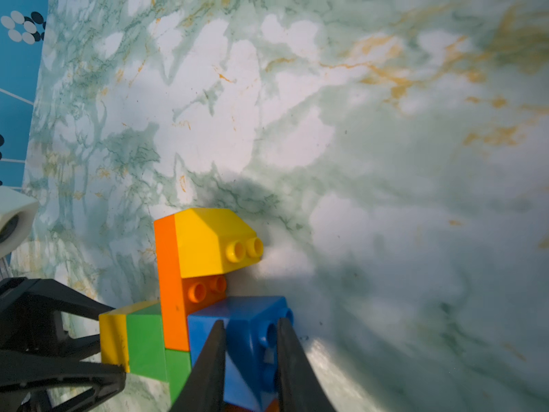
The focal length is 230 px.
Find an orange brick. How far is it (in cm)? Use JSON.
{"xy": [187, 295], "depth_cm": 11.0}
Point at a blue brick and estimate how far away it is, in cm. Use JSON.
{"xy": [249, 315], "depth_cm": 9.0}
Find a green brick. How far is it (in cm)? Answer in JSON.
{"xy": [146, 349], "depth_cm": 12.5}
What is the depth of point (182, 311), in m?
0.108
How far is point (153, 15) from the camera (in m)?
0.194
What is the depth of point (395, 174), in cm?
9.0
